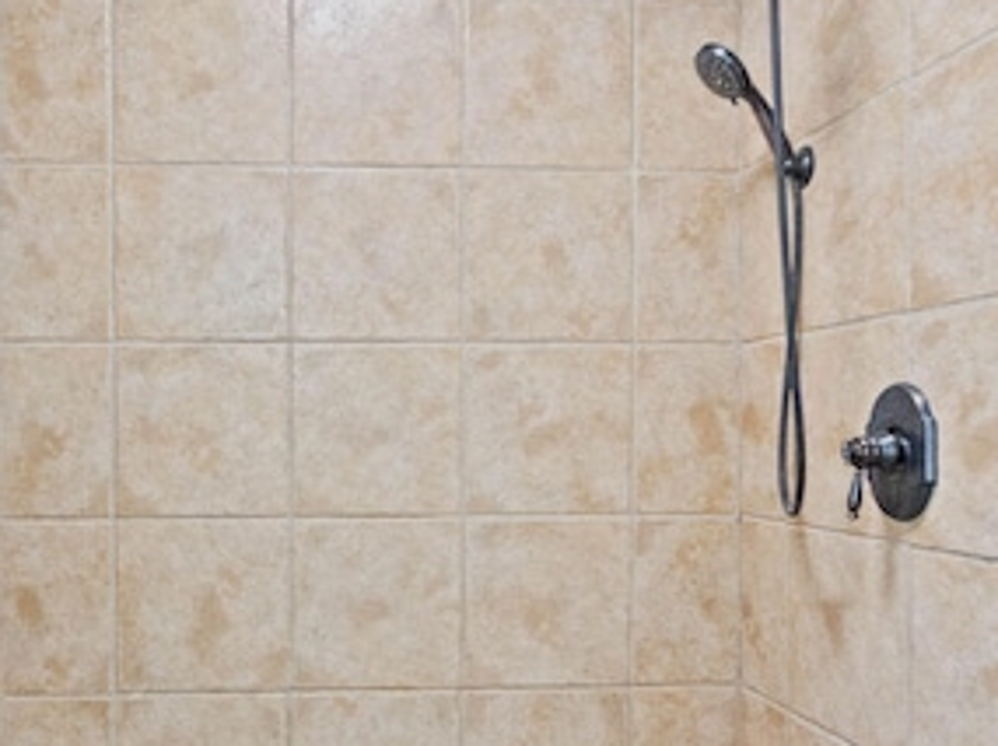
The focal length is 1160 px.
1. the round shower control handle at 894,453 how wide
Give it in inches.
6.6 inches
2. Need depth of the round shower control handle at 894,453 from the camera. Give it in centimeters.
149.6 centimeters
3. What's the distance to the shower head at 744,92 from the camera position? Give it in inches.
67.9 inches
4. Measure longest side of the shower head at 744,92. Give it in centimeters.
24.7 centimeters
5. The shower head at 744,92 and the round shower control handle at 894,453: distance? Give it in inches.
23.4 inches
